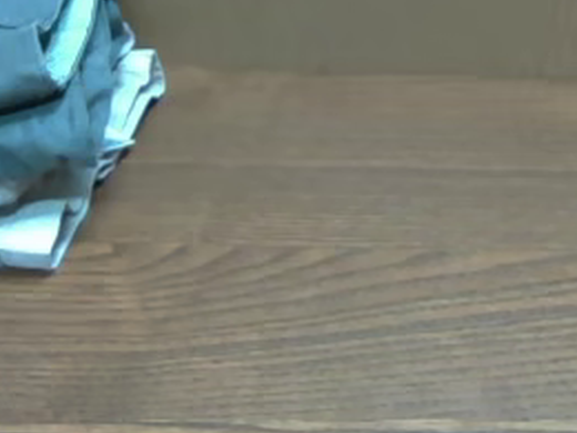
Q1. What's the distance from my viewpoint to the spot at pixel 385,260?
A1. around 398 mm

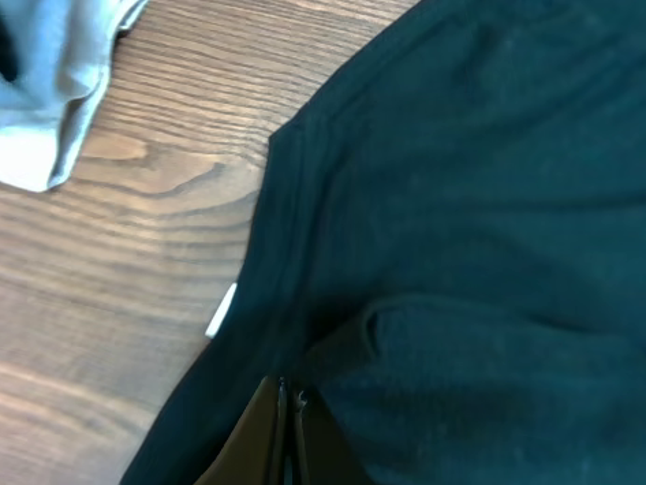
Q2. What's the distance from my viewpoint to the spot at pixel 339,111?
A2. around 219 mm

